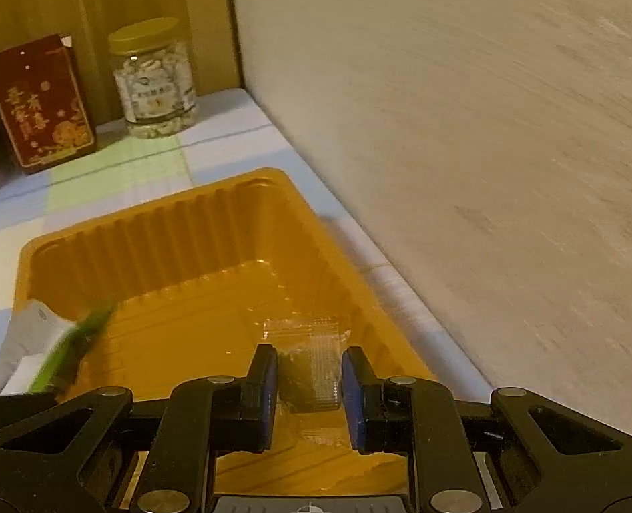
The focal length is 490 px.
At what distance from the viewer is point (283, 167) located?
51.7 centimetres

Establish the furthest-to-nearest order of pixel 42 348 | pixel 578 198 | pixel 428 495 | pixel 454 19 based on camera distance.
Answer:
pixel 42 348
pixel 454 19
pixel 578 198
pixel 428 495

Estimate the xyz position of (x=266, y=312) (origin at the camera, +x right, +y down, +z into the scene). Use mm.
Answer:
(-35, 40, 354)

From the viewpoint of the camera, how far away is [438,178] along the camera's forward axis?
0.29m

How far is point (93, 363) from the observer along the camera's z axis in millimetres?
324

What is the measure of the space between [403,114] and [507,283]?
125mm

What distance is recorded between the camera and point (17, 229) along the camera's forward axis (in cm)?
47.6

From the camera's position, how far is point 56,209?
497 millimetres

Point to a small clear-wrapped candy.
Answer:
[311,365]

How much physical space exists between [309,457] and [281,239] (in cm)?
16.3

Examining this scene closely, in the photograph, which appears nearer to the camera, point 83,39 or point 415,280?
point 415,280

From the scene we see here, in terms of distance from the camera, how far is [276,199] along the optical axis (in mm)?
367

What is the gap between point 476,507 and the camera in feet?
0.19

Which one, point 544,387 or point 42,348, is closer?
point 544,387

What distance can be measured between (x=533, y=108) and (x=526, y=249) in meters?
0.07

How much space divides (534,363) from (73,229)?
12.74 inches

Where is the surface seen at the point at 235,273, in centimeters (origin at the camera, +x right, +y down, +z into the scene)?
(-6.3, 1.3, 39.0)

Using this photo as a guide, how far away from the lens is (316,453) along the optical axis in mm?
264
